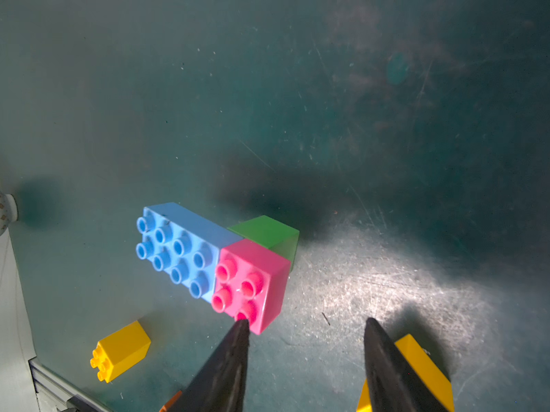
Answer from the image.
<question>How far into the scene is point <70, 14>, counting from the camera in centimetres?</question>
<answer>30.8 cm</answer>
<question>What's the distance from my viewpoint to point <249, 386> in centimetres?</question>
<answer>21.1 cm</answer>
<question>Point <216, 322> vs point <243, 152>: how much deeper into the scene is the first in centimetres?</question>
<answer>4.3 cm</answer>
<question>Does the camera see point <326, 371> at a greater distance than point <195, 290>? Write 1 for yes and 0 for no.</question>
<answer>1</answer>
<question>Point <329, 372> — depth in centimetres?</question>
<answer>16.4 cm</answer>
<question>Determine the distance from point <216, 322> to point <195, 290>. Measure in centimetres.</question>
<answer>11.1 cm</answer>
